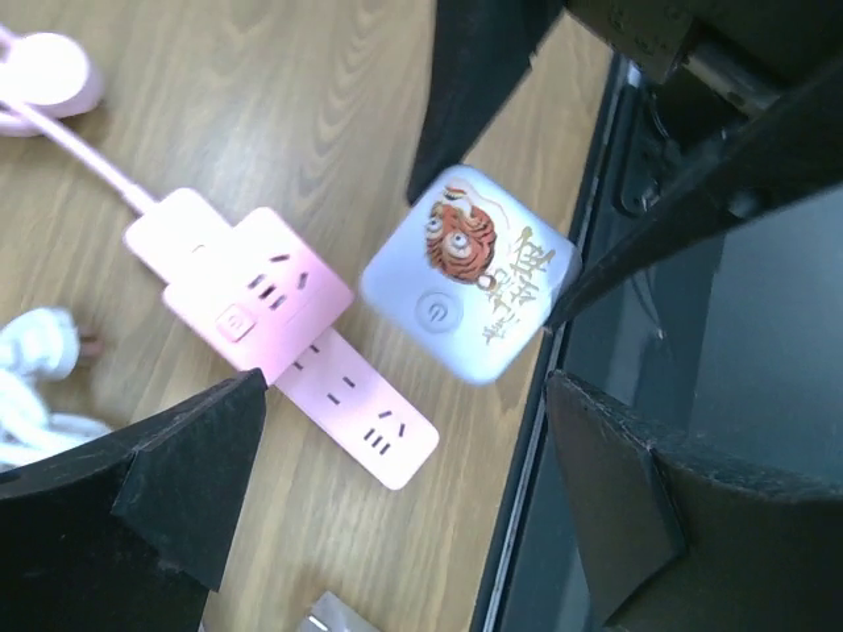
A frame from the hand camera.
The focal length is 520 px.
### Does the white cube socket adapter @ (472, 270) measure under 3.6 cm across? Return a boolean.
false

### The white cube socket adapter stays where it is. Does the pink power strip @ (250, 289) need to be moved left or right to reach it?
right

